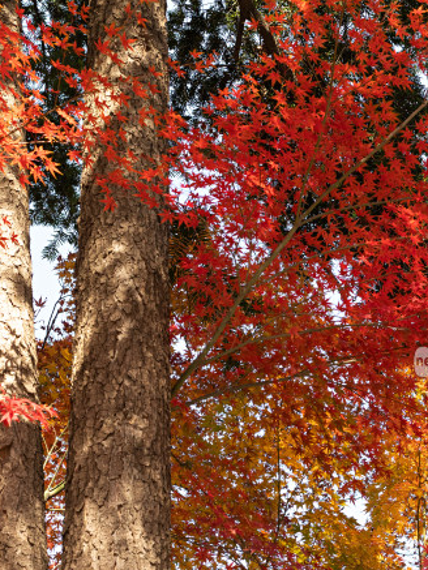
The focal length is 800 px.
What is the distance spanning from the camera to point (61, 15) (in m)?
8.60

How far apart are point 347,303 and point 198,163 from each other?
4.25 feet

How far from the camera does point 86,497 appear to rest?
3797 millimetres

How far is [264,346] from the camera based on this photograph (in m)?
5.68

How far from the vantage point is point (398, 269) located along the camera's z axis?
4.90m

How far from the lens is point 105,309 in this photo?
431cm

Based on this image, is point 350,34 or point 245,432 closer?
point 350,34

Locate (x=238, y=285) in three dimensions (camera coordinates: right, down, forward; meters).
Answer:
(0.17, 0.00, 5.75)

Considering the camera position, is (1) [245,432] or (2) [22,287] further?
(1) [245,432]

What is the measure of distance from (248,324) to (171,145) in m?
1.52

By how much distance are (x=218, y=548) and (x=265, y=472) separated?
4.37 feet

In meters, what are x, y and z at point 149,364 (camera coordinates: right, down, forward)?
(-0.34, 0.42, 4.20)

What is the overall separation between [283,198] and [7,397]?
2184mm

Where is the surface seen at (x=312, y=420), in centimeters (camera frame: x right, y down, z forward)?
(81, 112, 654)

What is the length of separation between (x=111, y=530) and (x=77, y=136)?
2.17 m

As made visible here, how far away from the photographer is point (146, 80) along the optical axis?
16.4 feet

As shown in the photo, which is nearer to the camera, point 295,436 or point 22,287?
point 22,287

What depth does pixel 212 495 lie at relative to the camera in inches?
247

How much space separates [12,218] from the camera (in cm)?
457

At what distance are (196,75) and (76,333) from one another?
489 centimetres

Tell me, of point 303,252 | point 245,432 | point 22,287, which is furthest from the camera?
point 245,432

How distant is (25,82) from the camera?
21.1 feet

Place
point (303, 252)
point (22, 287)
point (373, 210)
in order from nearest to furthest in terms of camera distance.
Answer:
point (22, 287) < point (303, 252) < point (373, 210)
